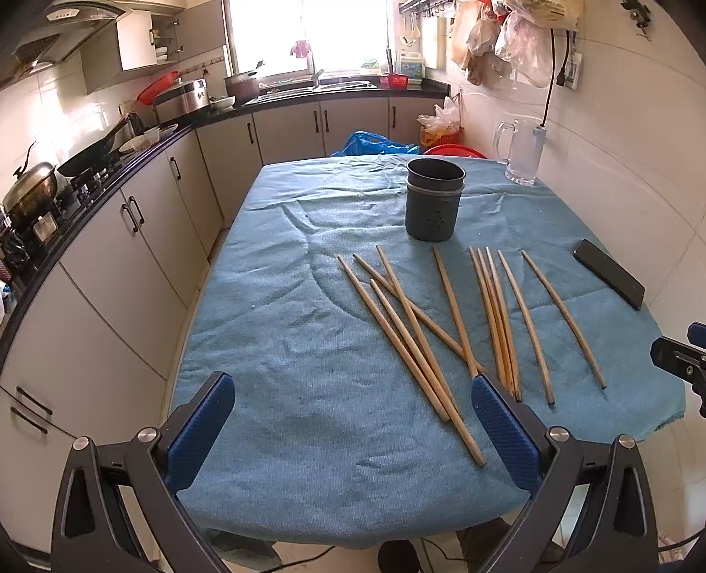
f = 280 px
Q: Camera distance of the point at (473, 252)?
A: 36.9 cm
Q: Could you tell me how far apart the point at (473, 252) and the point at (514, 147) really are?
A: 37.7 cm
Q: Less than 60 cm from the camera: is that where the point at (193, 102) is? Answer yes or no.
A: no
